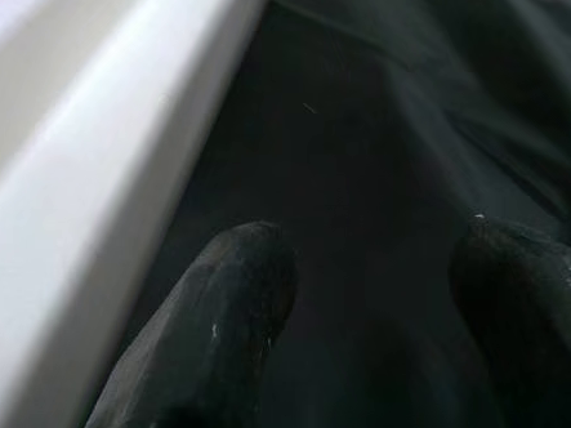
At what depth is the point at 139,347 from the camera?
65 mm

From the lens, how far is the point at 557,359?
0.062 meters

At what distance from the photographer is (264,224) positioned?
10.0 centimetres

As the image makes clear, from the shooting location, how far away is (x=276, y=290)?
86mm

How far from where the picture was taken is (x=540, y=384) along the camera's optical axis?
6.4 centimetres

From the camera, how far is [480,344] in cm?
8.7

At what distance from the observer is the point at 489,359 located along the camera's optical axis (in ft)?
0.269

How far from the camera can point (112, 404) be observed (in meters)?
0.061

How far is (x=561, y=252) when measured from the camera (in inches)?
2.83

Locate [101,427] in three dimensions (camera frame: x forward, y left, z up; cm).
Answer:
(6.1, 2.0, -2.4)
